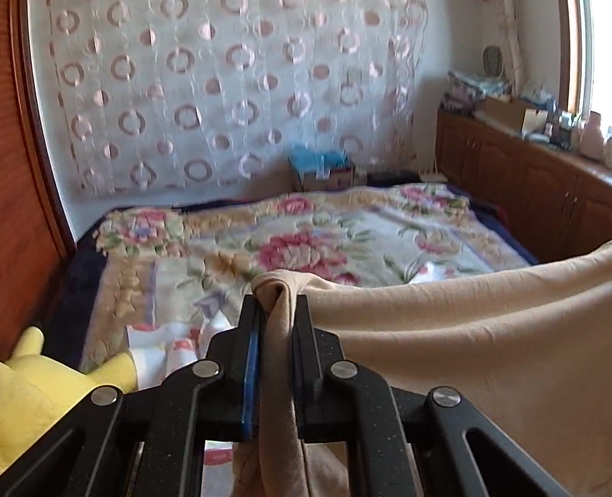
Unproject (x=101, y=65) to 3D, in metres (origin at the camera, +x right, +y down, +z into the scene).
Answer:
(-1.077, -0.963, 1.329)

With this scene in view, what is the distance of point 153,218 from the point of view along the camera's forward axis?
3.583 feet

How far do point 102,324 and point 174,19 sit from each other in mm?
1531

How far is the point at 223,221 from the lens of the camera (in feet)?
3.75

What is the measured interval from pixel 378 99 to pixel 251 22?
85.9 centimetres

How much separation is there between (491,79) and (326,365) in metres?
2.25

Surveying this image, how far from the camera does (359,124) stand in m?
1.86

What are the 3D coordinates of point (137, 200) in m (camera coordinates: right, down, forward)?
(-0.982, -0.274, 1.756)

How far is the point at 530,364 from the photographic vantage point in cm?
13.2

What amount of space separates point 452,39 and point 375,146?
3.147 ft

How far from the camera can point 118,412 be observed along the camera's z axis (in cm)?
6.0

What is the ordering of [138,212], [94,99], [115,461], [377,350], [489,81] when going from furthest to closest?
[489,81] > [94,99] > [138,212] > [377,350] > [115,461]

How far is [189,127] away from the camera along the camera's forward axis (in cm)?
164.0

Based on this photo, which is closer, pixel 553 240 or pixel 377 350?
pixel 377 350

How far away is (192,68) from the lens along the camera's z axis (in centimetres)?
148.2

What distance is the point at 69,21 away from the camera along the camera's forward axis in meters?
1.13

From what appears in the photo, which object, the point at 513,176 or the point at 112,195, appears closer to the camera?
the point at 513,176
